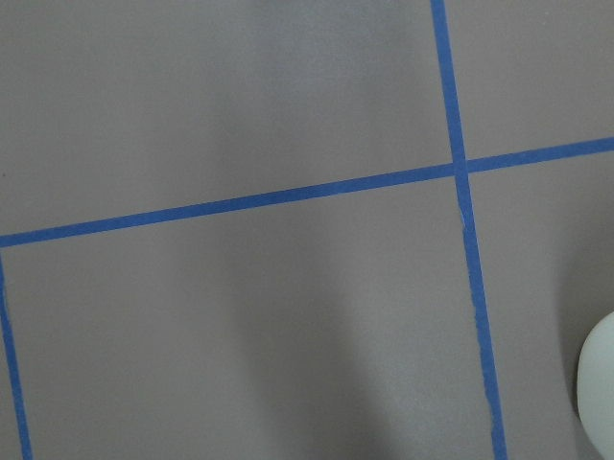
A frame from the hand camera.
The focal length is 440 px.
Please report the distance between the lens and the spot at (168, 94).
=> 36.3 cm
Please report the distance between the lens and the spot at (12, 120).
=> 38.1 cm
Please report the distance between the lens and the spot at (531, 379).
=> 33.9 cm
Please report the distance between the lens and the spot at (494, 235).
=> 33.7 cm
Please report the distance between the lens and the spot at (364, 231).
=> 34.9 cm
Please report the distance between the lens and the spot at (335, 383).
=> 35.7 cm
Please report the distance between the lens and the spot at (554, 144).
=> 33.0 cm
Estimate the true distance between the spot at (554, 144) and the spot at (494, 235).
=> 8.0 cm
